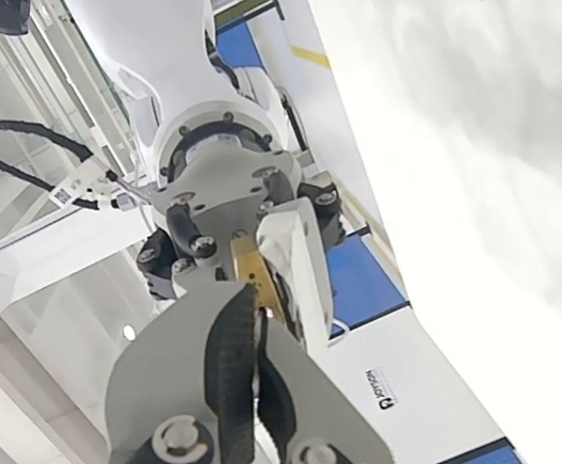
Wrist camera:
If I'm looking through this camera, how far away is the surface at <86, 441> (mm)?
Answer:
Along the camera's viewing axis, the surface at <86, 441> is 4543 millimetres out.
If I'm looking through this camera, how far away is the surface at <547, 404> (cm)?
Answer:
The distance between the lens and the surface at <547, 404> is 39.8 centimetres.
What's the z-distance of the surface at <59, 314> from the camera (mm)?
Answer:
The surface at <59, 314> appears at a camera distance of 4765 millimetres.
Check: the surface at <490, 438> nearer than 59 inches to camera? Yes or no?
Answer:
No
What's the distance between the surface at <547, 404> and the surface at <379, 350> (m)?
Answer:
The direct distance between the surface at <547, 404> and the surface at <379, 350> works out to 3.121 metres.
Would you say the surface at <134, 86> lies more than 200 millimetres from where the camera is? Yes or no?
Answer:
Yes
